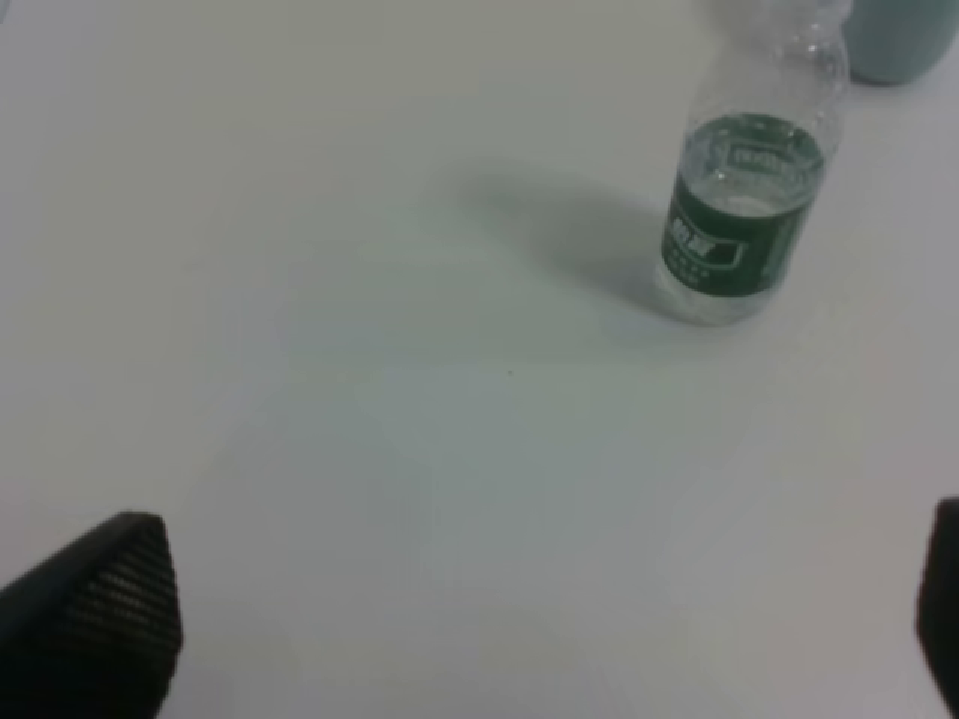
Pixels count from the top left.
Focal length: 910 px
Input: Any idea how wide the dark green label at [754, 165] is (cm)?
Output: Around 5.2 centimeters across.
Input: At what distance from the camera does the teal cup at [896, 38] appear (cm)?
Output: About 48.4 centimeters from the camera.
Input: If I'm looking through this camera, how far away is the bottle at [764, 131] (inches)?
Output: The depth is 13.3 inches.
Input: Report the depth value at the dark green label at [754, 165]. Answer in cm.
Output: 34.6 centimeters or so.
